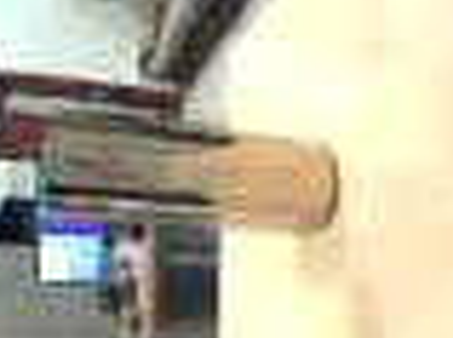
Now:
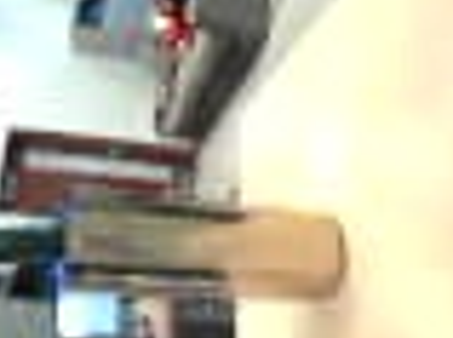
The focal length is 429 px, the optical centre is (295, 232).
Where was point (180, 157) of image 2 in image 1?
[166, 100]
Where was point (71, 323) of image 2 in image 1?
[53, 267]
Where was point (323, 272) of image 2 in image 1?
[314, 201]
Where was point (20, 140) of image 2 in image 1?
[2, 83]
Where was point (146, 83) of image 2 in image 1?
[132, 25]
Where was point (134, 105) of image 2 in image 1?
[119, 48]
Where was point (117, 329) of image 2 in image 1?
[99, 273]
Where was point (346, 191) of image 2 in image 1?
[342, 122]
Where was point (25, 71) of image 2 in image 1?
[9, 14]
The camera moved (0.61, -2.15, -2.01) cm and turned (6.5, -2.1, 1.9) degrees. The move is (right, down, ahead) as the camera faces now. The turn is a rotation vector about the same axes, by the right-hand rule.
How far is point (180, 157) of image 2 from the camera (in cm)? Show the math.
Same point in image 1: (166, 100)
Lens distortion: too large to triangulate
Estimated depth ≈ 419.1 cm
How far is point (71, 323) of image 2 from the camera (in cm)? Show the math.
Same point in image 1: (53, 267)
Lens distortion: too large to triangulate
Estimated depth ≈ 201.0 cm
